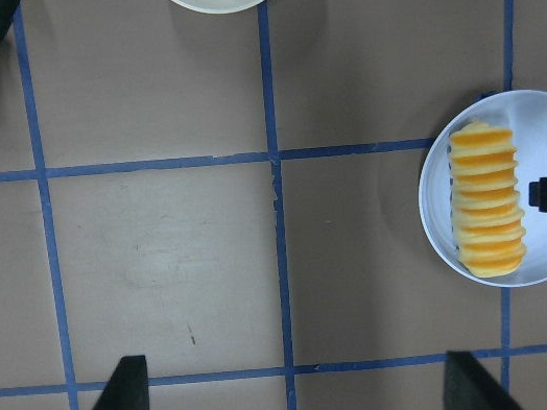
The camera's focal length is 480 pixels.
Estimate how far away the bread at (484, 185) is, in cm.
47.4
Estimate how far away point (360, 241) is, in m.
0.513
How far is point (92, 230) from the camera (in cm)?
50.5
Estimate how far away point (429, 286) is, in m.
0.523
